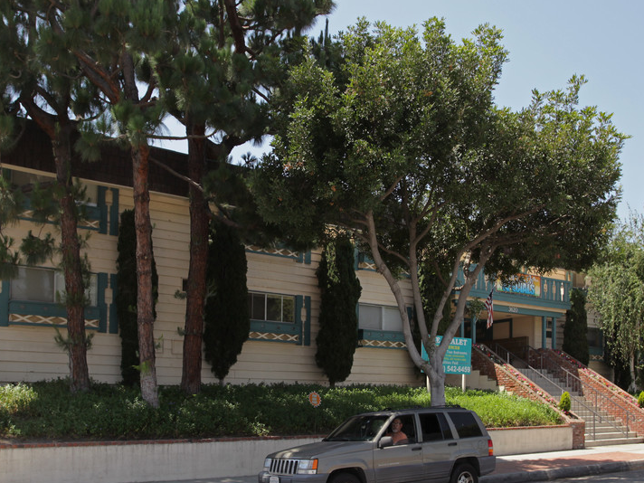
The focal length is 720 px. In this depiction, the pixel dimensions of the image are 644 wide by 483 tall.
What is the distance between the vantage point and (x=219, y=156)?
636 inches

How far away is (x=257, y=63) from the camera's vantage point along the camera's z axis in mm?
15735

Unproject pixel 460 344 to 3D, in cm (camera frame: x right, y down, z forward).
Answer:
(430, 319, 2219)

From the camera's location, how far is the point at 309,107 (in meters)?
14.2

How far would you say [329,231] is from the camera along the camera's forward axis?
56.0 feet

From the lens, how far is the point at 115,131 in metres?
13.6

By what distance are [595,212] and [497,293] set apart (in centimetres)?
1296

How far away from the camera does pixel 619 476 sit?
1622cm

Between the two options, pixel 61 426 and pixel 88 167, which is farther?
pixel 88 167

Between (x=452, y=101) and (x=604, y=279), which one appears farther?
(x=604, y=279)

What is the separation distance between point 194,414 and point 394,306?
1136cm

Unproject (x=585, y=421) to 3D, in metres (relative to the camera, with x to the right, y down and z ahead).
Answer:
(8.64, 5.89, 23.46)

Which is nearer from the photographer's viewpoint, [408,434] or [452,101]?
[408,434]

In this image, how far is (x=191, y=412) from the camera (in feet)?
49.0

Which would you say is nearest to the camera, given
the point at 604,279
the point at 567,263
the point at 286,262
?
the point at 567,263

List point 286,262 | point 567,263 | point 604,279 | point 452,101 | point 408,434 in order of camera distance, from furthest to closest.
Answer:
1. point 604,279
2. point 286,262
3. point 567,263
4. point 452,101
5. point 408,434

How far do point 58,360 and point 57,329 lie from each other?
4.02 ft

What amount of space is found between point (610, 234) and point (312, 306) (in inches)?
357

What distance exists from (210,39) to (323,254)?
9.72 metres

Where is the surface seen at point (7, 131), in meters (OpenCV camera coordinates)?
(-5.75, -2.01, 13.07)

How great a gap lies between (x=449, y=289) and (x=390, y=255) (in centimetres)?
220

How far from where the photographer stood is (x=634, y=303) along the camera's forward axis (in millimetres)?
27154

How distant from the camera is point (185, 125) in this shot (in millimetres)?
16794
